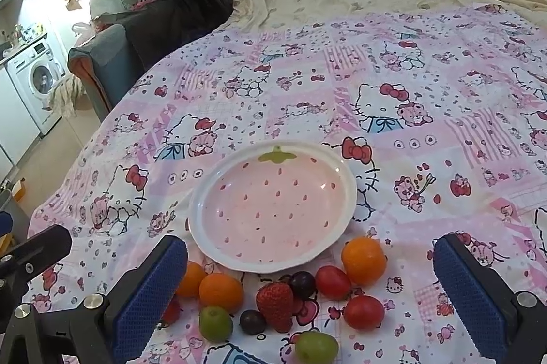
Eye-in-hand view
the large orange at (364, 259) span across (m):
0.038
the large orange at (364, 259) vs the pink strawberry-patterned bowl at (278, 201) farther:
pink strawberry-patterned bowl
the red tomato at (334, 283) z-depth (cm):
25.0
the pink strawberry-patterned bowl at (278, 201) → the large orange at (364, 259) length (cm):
14.9
